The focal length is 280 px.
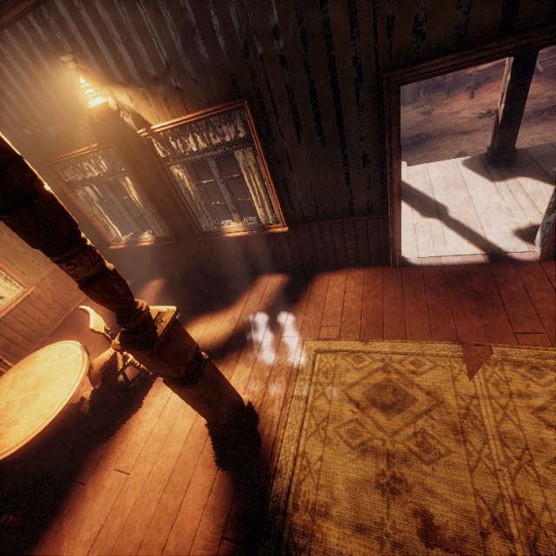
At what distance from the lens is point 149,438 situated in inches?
123

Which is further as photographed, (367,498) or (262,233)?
(262,233)

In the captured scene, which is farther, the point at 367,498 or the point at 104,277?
the point at 367,498

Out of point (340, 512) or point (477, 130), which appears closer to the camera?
point (340, 512)

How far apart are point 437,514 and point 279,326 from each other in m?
2.34

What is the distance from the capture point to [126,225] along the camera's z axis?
36.7 feet

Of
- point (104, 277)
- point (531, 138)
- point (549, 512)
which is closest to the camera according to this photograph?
point (104, 277)

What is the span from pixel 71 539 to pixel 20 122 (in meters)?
5.12

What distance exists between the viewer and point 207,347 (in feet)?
12.7

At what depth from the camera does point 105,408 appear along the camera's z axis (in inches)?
139

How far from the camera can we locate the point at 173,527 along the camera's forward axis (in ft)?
8.02

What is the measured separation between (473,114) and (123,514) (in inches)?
510

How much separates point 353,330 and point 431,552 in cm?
193

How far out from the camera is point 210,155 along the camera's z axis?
11.6ft

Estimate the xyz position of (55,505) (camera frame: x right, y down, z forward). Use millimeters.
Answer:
(-2315, 2361, 2889)

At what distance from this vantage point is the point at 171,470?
280 centimetres

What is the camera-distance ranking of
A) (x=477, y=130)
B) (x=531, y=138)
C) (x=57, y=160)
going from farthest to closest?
(x=477, y=130), (x=531, y=138), (x=57, y=160)

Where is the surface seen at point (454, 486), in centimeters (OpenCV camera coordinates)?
(133, 157, 209)

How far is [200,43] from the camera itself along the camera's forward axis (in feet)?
8.97

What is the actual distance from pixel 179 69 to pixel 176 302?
3.30 meters

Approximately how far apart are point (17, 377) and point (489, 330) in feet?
17.6

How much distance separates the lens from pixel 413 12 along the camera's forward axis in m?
2.22

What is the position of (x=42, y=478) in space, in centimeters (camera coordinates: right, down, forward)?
(-267, 227, 315)
